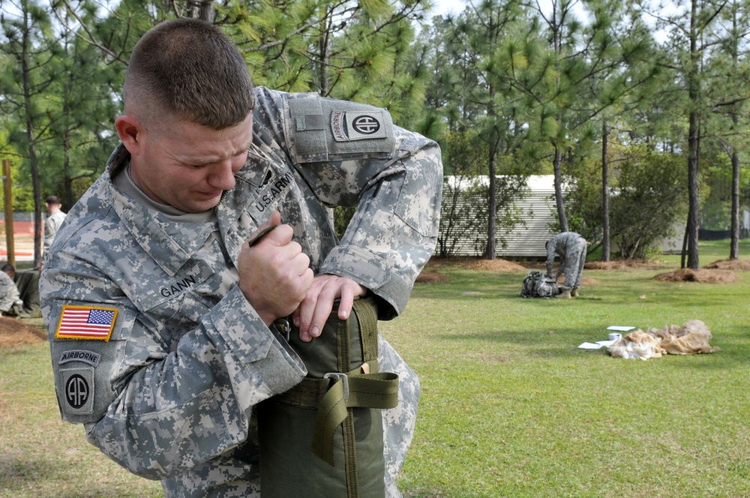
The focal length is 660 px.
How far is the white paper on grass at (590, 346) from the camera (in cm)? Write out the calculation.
Opposite edges: (579, 344), (601, 347)
Physical size ≈ 27.6 cm
Size in pixels = √((601 - 579)² + (347 - 344)²) = 22 px
Depth = focal length × physical size / size in pixels = 660 × 27.6 / 22 = 828.0 cm
